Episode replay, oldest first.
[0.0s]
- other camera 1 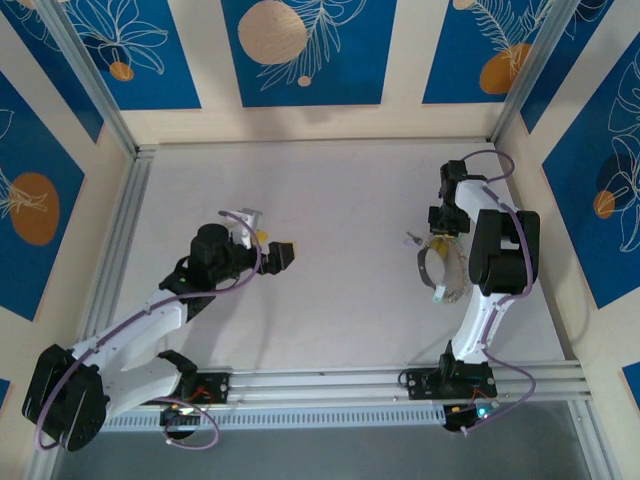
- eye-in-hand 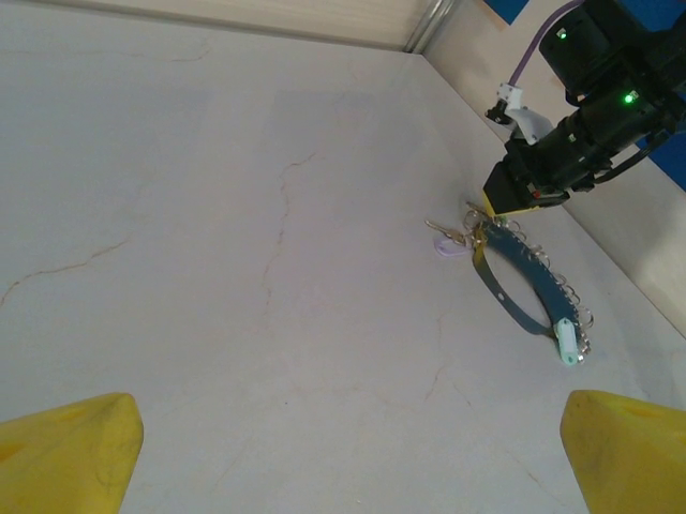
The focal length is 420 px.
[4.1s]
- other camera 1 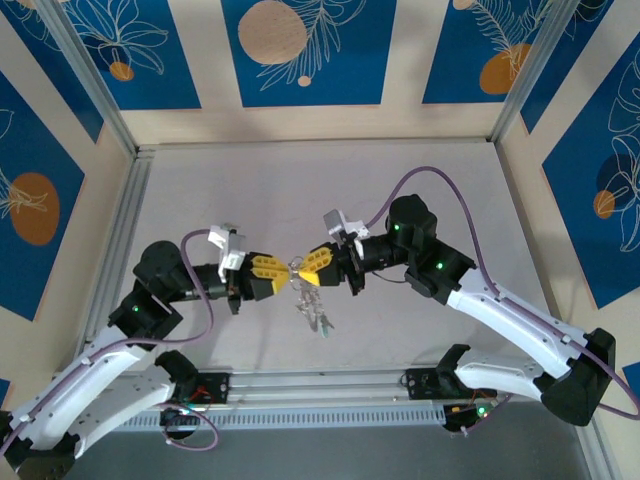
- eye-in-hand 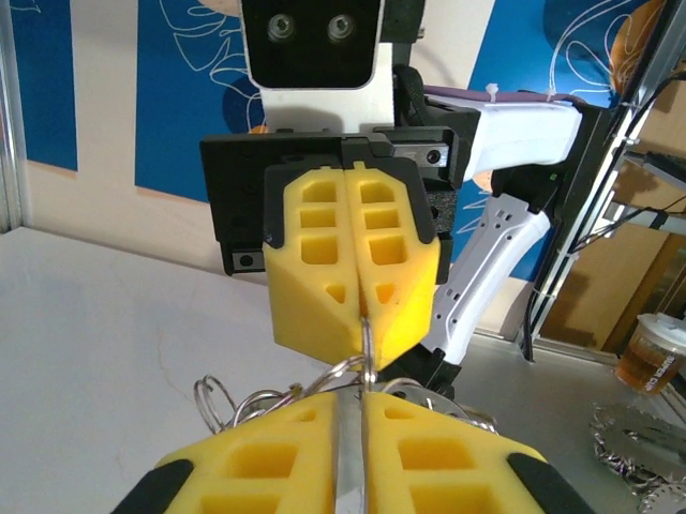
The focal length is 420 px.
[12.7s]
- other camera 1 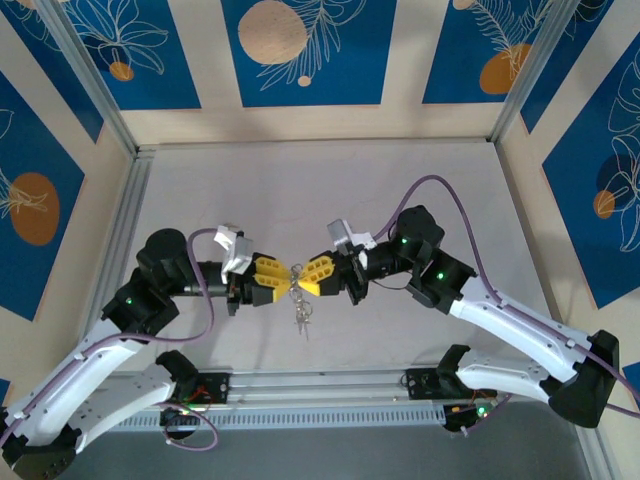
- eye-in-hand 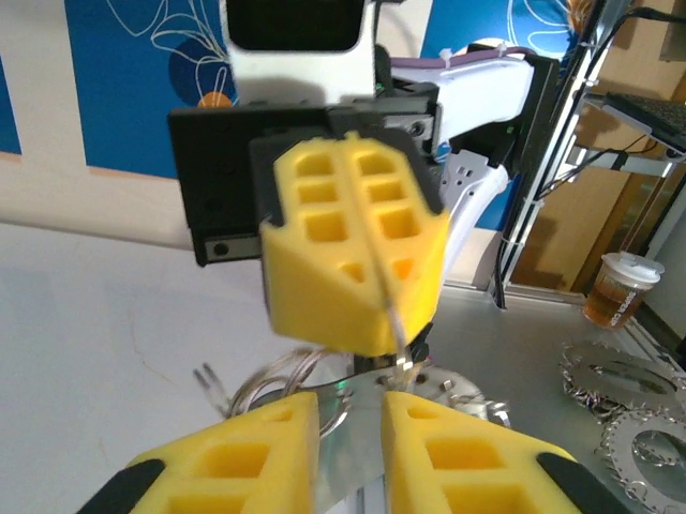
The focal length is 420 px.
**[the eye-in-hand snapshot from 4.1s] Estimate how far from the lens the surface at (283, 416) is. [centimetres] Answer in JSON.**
{"value_cm": 7.9}

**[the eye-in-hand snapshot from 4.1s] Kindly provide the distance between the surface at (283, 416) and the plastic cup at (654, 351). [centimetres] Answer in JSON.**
{"value_cm": 85.9}

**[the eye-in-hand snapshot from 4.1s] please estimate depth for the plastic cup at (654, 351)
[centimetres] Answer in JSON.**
{"value_cm": 72.4}

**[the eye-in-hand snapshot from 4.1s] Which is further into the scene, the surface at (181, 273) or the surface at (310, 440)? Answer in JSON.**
{"value": "surface at (181, 273)"}

